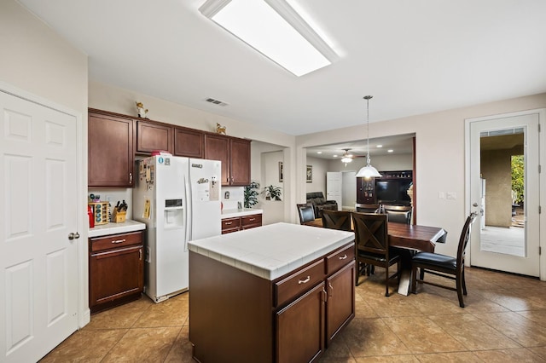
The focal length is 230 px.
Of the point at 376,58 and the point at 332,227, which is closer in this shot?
the point at 376,58

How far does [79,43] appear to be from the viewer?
2.06 meters

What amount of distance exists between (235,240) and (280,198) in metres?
4.92

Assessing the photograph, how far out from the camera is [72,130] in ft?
6.84

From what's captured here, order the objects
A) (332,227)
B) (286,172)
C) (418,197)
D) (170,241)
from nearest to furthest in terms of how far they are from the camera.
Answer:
1. (170,241)
2. (332,227)
3. (418,197)
4. (286,172)

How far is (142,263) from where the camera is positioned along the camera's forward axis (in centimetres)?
270

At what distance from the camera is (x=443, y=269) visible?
8.55 feet

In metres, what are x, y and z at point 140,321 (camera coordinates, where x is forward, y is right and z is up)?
(2.28, -1.30, -1.38)

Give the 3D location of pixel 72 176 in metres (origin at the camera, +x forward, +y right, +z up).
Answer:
(2.08, -1.80, 0.04)

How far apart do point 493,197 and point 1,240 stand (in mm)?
5637

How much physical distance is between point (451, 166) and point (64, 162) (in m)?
5.12

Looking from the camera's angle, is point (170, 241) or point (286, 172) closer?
point (170, 241)

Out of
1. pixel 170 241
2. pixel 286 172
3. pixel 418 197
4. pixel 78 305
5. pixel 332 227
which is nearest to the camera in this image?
pixel 78 305

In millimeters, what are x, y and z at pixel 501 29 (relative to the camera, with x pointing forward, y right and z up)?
(1870, 1832, 1222)

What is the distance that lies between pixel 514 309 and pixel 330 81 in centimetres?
319

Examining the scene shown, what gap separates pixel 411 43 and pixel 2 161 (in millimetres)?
3239

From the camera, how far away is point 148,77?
2721 millimetres

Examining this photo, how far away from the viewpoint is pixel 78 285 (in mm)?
2135

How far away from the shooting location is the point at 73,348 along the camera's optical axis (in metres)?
1.90

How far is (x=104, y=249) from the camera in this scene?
243 cm

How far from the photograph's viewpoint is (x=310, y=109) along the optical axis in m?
3.90

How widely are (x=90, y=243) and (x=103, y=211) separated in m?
0.54

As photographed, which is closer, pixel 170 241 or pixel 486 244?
pixel 170 241
